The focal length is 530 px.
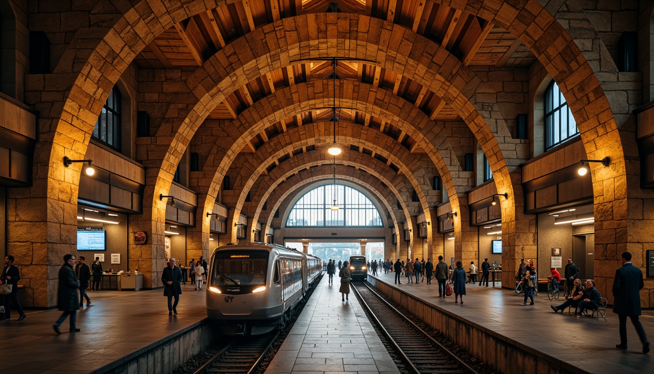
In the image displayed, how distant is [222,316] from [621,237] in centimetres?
936

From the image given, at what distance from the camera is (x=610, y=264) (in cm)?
1262

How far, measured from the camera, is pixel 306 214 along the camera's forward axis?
56.7m

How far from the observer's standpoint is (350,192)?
57.5 meters

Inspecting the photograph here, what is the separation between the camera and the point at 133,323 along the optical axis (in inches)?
429

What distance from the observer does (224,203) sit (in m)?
32.8

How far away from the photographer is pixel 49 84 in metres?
12.9

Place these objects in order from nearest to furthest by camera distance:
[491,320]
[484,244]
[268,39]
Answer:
[491,320]
[268,39]
[484,244]

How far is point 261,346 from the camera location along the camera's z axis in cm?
1223

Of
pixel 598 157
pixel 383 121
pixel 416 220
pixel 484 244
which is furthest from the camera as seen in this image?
pixel 416 220

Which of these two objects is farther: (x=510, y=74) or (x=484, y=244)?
(x=484, y=244)

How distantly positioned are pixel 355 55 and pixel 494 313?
36.1 ft

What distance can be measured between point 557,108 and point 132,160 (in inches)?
581

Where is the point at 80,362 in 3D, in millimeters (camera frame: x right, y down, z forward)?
(-3270, 2323, 7004)

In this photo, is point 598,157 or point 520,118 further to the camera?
point 520,118

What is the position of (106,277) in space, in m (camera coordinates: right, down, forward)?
(-8.45, 3.47, 20.25)

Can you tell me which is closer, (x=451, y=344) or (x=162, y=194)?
(x=451, y=344)

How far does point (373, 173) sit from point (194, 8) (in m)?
27.3

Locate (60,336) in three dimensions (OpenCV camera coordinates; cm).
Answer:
(-466, 261, 926)

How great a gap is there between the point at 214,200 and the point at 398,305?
1125 cm

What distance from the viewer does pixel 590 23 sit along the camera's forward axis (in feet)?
41.9

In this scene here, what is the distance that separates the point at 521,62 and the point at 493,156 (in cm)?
359

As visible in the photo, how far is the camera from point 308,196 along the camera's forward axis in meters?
57.0
